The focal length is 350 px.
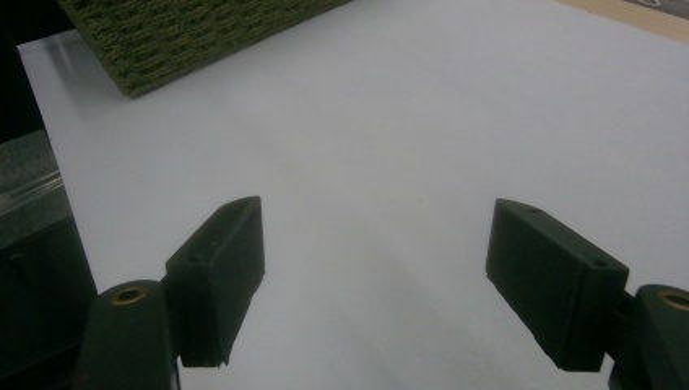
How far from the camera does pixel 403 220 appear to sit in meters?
0.228

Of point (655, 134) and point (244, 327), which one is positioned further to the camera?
point (655, 134)

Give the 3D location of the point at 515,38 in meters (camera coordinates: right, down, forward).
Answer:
(0.171, -0.156, 0.348)

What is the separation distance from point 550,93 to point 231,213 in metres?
0.300

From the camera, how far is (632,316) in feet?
0.215

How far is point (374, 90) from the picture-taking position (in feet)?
1.027

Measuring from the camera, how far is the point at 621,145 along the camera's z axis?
9.96 inches

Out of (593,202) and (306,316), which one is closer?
(306,316)

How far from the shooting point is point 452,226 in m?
0.222

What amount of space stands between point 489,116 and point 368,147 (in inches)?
4.02

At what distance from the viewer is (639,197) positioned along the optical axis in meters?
0.225

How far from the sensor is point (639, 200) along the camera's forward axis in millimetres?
223

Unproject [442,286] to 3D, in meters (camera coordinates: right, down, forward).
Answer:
(0.056, 0.052, 0.199)

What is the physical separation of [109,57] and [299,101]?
0.165 meters

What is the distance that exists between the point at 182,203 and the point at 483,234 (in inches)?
8.00

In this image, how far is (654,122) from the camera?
26.4 cm

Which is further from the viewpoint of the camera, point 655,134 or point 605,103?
point 605,103
